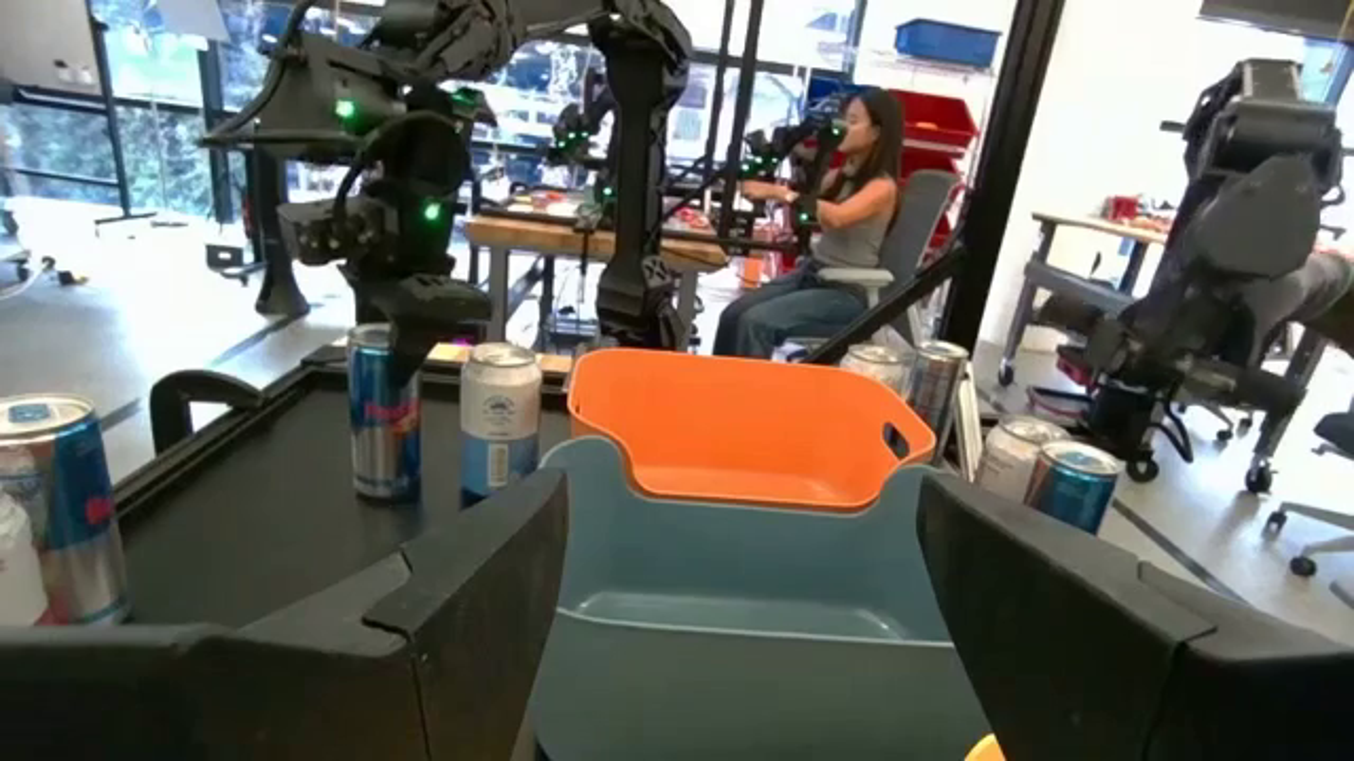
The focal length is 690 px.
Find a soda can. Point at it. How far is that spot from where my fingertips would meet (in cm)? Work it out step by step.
Where the fingertips would meet: at (747, 507), depth ≈ 11.0 cm
Soda can: at (383, 409), depth ≈ 54.2 cm
Forward = object depth − fingertip depth = 54.2 − 11.0 = 43.2 cm
Right of the fingertips ≈ -24.8 cm
Down from the fingertips ≈ -0.2 cm
Distance = √(forward² + right² + down²) = √(43.2² + (-24.8)² + (-0.2)²) = 49.8 cm
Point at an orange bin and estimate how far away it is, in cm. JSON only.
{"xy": [754, 432], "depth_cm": 65.7}
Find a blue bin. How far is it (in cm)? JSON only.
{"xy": [938, 41], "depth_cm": 465.8}
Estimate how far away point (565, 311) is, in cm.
334.8
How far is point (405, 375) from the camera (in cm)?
53.8
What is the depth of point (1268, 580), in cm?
232.2
